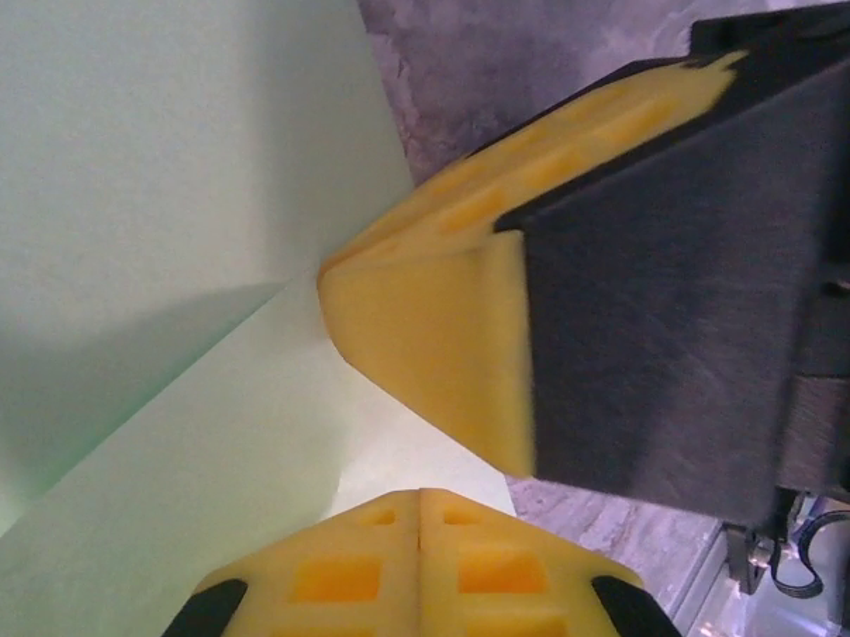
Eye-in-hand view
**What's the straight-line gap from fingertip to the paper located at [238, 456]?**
Looks like 3.1 cm.

